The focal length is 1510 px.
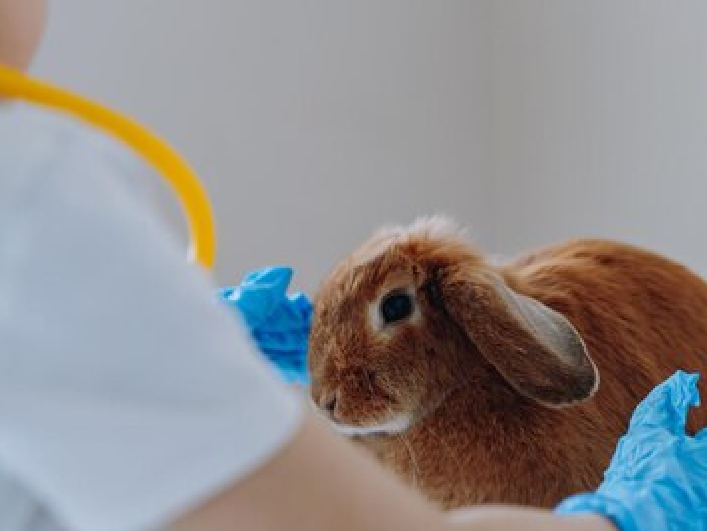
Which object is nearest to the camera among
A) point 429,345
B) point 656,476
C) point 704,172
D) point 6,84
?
point 6,84

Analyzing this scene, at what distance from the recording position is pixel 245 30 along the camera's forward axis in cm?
171

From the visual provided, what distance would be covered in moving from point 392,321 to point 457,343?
5 cm

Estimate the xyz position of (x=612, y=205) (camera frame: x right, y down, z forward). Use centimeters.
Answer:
(27, -6, 154)

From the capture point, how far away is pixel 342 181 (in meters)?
1.74

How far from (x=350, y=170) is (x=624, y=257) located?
685mm

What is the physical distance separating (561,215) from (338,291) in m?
0.64

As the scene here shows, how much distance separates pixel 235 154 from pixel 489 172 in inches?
12.2

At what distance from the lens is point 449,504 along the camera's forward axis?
99cm

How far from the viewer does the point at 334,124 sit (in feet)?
5.72

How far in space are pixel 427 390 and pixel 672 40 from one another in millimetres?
618

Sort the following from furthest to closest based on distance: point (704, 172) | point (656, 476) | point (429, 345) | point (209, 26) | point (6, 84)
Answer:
point (209, 26)
point (704, 172)
point (429, 345)
point (656, 476)
point (6, 84)

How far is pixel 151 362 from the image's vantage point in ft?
1.46

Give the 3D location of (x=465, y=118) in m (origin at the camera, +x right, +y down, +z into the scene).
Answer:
(0.13, -0.18, 1.79)

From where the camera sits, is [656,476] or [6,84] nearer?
[6,84]

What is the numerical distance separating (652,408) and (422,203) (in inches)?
37.0

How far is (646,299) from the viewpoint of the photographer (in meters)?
1.06

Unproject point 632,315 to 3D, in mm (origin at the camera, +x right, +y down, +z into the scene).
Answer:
(195, 35, 1044)

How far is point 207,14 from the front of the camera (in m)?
1.69

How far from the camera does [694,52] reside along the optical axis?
1434 mm

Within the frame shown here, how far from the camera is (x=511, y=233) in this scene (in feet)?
5.72

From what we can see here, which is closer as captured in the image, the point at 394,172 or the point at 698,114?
the point at 698,114

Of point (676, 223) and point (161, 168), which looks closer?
point (161, 168)
